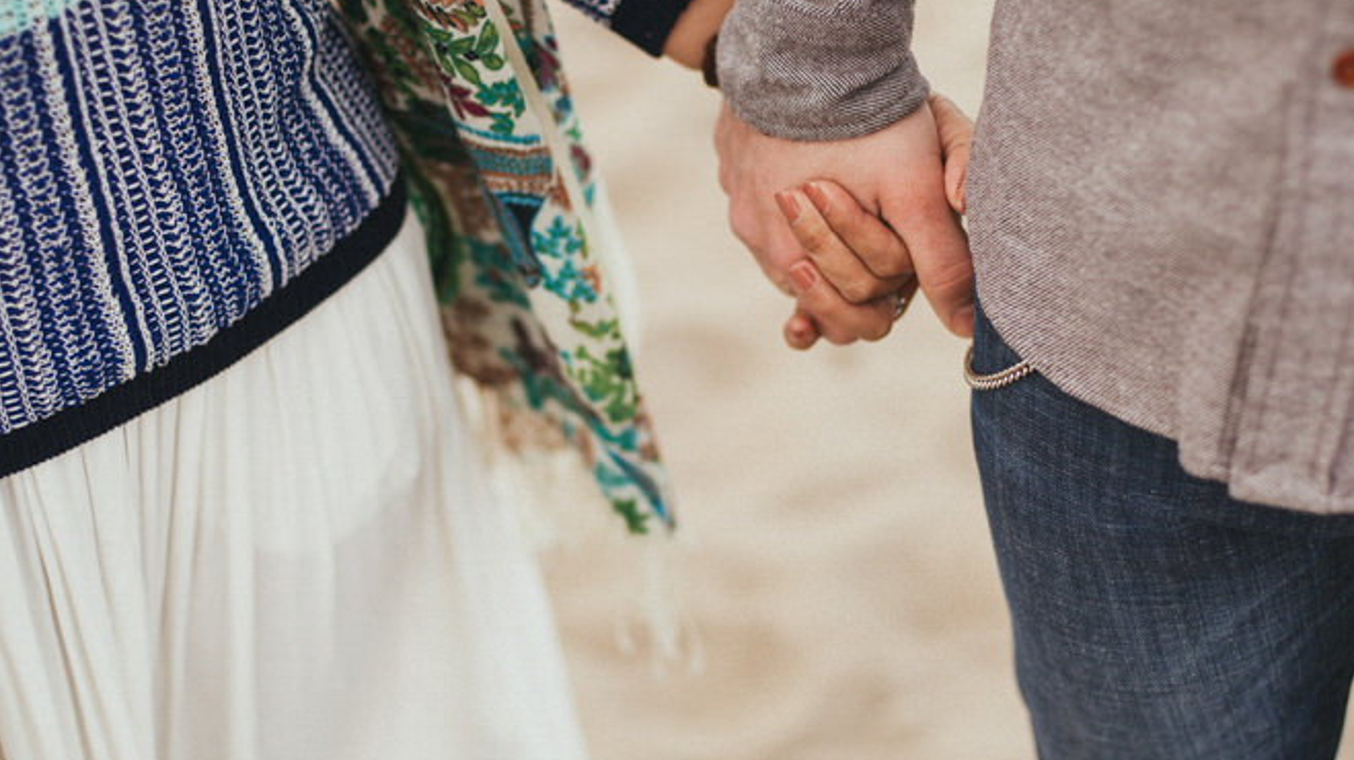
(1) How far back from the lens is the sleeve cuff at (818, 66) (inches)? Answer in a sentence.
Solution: The sleeve cuff at (818, 66) is at a depth of 38.7 inches.
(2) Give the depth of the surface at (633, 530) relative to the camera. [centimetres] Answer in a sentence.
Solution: In camera coordinates, the surface at (633, 530) has a depth of 120.9 centimetres.
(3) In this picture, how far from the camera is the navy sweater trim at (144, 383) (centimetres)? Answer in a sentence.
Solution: The distance between the lens and the navy sweater trim at (144, 383) is 93.8 centimetres.
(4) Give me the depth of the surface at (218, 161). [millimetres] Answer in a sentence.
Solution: The distance from the camera to the surface at (218, 161) is 929 millimetres.
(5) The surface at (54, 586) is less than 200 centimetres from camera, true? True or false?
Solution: true
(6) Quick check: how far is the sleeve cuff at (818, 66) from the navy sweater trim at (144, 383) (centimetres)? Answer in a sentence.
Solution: distance from the sleeve cuff at (818, 66) to the navy sweater trim at (144, 383) is roughly 35.8 centimetres
